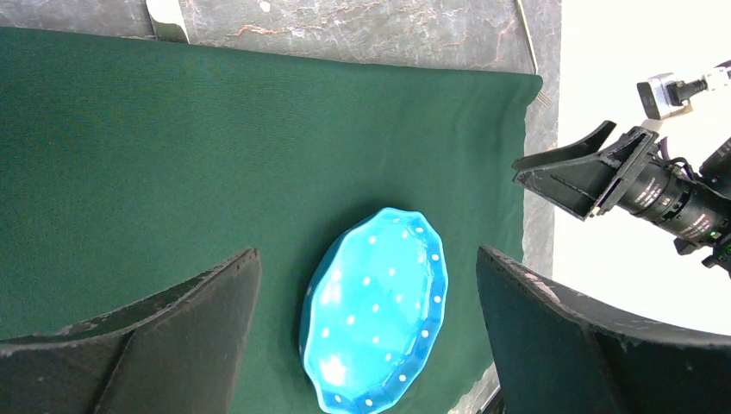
(1) Tell me the distance from the viewpoint to the plate @ x=377, y=291. Report lengths in inches.
Solution: 14.0
(2) What lateral correction lines the TCP up with the cloth @ x=176, y=142 in inches?
Solution: left: 4.3
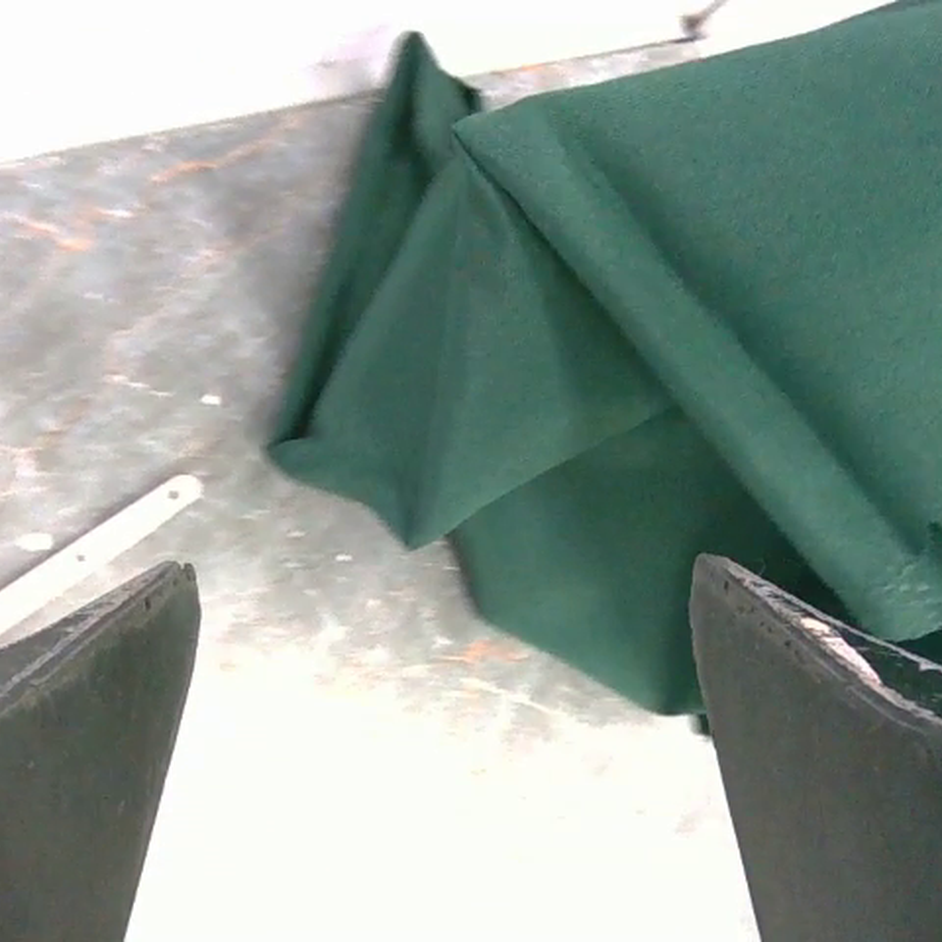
(3) Tell me the distance from the viewpoint to the cloth @ x=795, y=305. Report lengths in inches.
Solution: 7.6
(4) What lateral correction lines the TCP up with the cloth @ x=795, y=305 in inches?
Solution: right: 3.2
